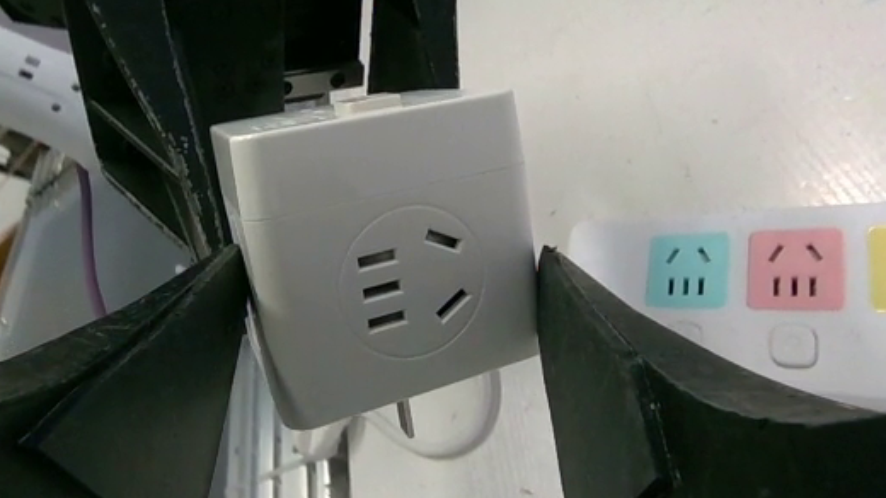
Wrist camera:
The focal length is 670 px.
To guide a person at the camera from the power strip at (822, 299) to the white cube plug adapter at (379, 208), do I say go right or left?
Left.

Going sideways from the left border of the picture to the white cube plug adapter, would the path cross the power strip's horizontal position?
No.

